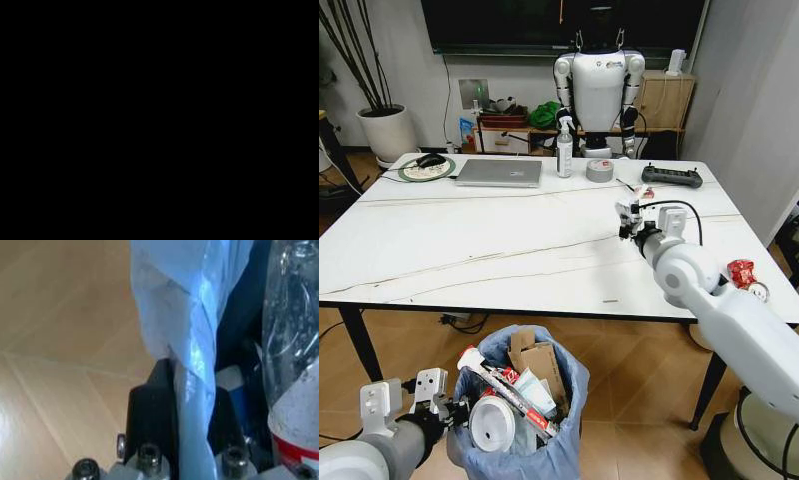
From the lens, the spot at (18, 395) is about 79 centimeters away.
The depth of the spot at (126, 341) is 91 centimeters.
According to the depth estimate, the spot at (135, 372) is 90 centimeters from the camera.
